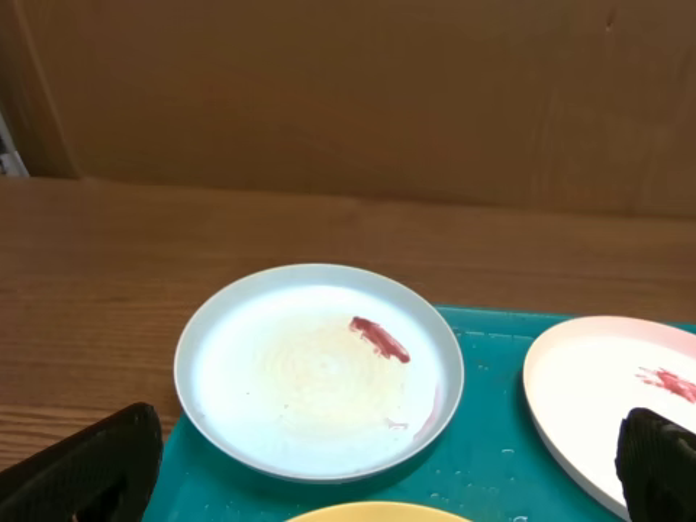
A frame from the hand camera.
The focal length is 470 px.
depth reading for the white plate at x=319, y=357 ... 32.9 cm.
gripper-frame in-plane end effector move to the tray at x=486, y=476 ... 5.6 cm right; 15.6 cm down.
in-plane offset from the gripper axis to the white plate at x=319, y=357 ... 4.9 cm left; 13.2 cm down.
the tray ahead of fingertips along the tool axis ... 11.6 cm.
